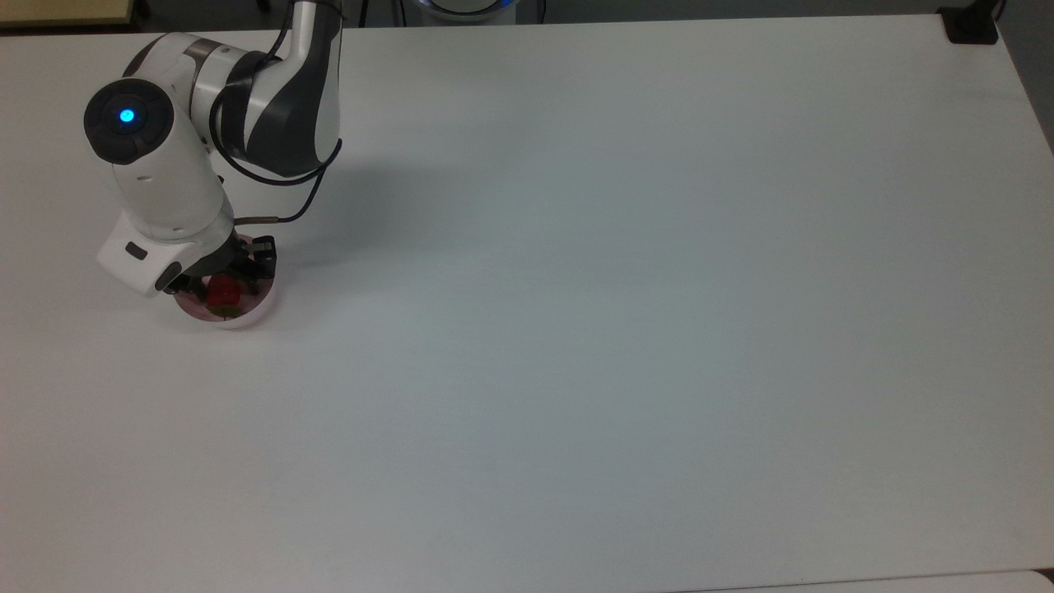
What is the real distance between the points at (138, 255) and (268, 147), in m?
0.167
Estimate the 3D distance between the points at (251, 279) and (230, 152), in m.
0.223
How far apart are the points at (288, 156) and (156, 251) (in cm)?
15.9
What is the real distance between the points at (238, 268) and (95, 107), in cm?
29.4
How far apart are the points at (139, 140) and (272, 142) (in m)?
0.109
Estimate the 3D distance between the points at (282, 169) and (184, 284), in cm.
26.5
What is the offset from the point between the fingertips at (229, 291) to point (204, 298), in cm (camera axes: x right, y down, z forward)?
-2.2, 0.9, -1.9
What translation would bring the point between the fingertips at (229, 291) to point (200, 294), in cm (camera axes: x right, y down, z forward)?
-2.1, 0.4, -3.3
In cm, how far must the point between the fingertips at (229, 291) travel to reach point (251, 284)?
4.5
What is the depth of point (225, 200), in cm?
70.4
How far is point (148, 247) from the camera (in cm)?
68.5
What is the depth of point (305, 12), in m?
0.644
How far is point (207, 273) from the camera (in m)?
0.766
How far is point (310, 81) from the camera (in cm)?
64.8
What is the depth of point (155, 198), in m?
0.613
